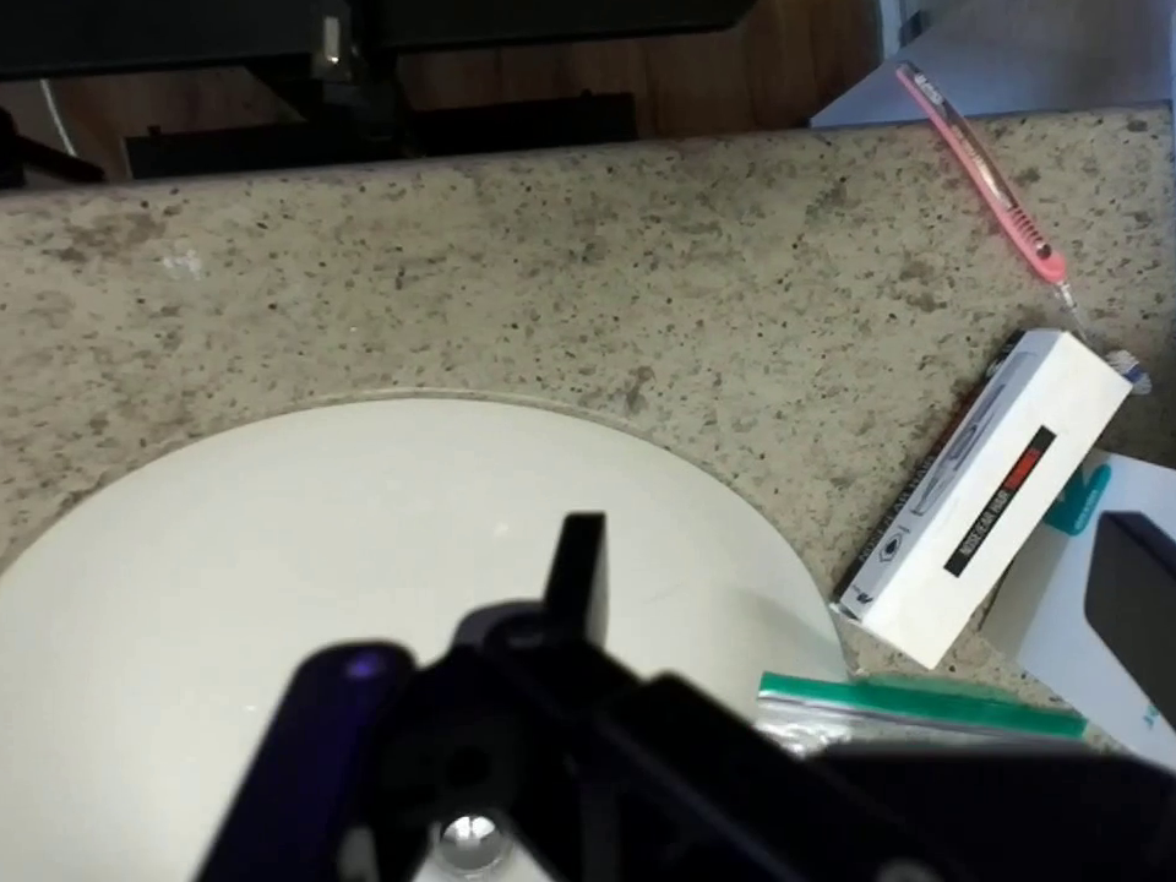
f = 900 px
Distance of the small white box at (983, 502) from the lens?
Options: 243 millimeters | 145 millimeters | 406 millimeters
406 millimeters
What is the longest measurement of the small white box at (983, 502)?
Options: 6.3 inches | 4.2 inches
6.3 inches
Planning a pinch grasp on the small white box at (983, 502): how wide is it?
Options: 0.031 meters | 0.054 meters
0.054 meters
